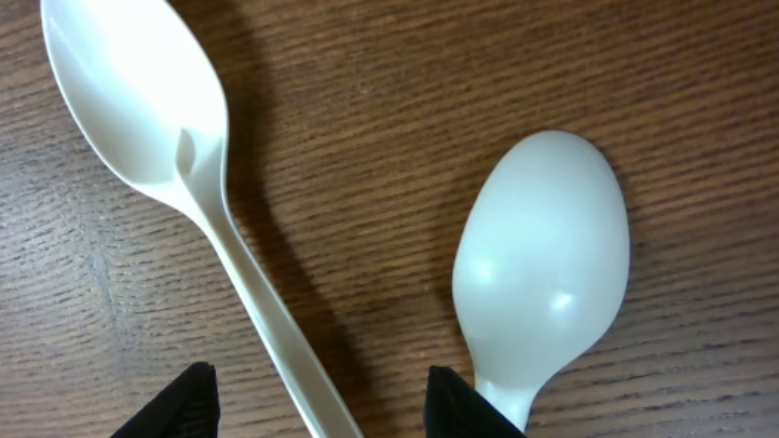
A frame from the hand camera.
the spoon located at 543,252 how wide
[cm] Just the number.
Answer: 4.7
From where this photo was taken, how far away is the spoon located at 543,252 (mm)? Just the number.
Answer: 96
